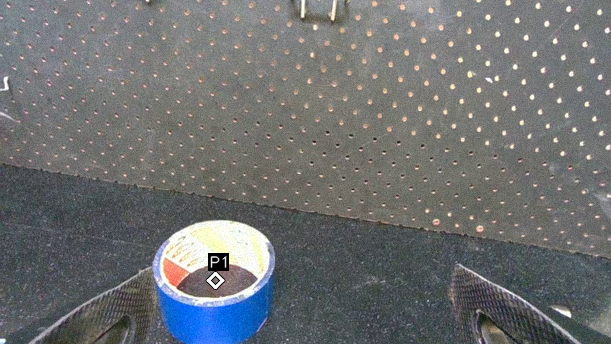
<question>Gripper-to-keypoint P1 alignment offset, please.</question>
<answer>The offset is 8.3 cm to the left and 14.5 cm down.</answer>
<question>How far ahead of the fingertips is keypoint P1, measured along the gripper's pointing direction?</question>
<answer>Approx. 13.0 cm.</answer>
